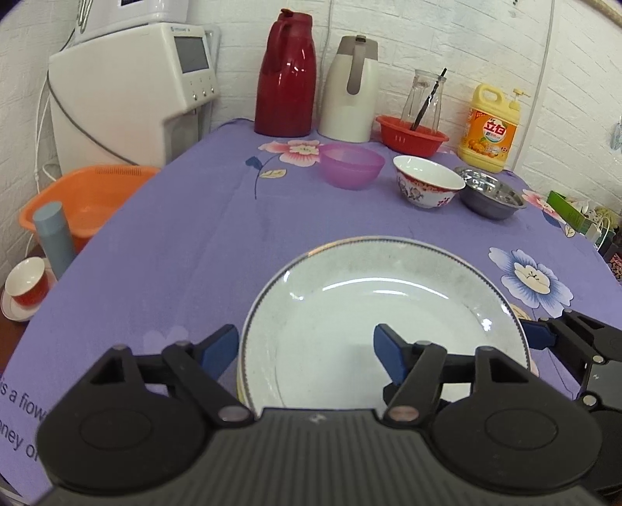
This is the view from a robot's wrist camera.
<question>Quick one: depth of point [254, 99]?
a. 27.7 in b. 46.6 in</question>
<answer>a. 27.7 in</answer>
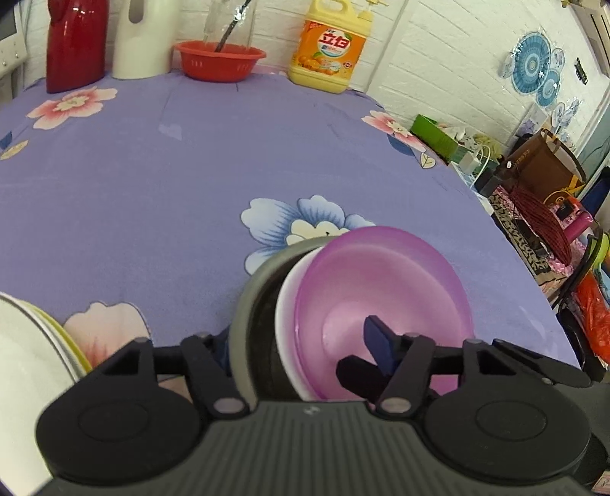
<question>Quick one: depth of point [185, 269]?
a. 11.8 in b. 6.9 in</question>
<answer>b. 6.9 in</answer>
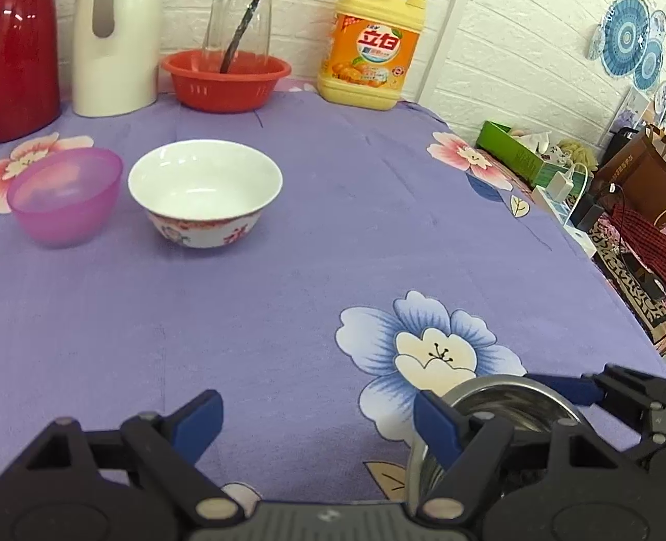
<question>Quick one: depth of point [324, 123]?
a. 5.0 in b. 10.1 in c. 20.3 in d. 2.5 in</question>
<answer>c. 20.3 in</answer>
